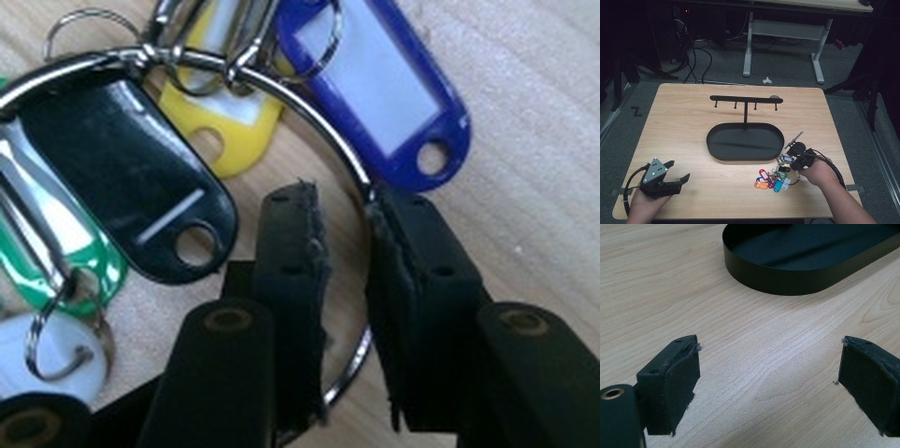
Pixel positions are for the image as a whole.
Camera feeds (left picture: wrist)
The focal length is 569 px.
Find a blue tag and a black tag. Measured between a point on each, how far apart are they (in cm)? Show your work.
Blue tag: pixel (371, 69), depth ≈ 10.4 cm
Black tag: pixel (123, 180), depth ≈ 9.8 cm
Gap in the image plane ≈ 4.8 cm
Depth gap = 10.4 - 9.8 = 0.6 cm
Distance = √(gap in the image plane² + depth gap²) = √(4.8² + 0.6²) = 4.8 cm
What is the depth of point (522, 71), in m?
0.111
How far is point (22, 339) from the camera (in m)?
0.106
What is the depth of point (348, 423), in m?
0.118
